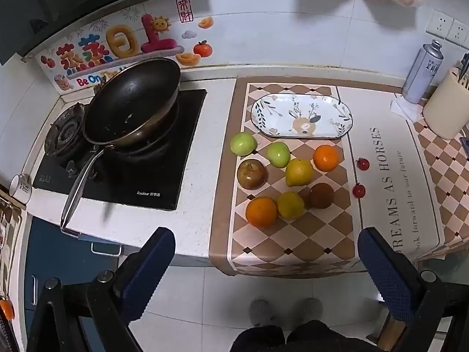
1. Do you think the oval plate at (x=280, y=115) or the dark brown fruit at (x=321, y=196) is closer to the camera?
the dark brown fruit
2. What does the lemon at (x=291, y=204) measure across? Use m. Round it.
0.06 m
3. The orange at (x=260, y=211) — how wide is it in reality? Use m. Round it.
0.06 m
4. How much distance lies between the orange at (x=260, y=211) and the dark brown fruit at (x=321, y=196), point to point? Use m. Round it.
0.13 m
